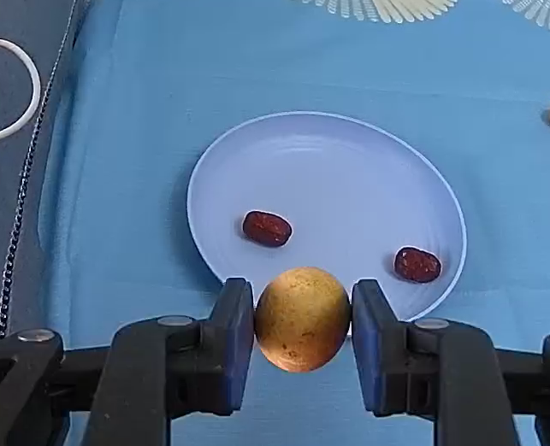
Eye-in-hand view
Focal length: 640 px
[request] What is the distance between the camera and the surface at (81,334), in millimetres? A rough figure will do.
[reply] 369 mm
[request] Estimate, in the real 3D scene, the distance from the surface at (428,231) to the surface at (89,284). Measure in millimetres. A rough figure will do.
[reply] 244 mm
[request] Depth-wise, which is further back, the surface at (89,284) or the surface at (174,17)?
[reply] the surface at (174,17)
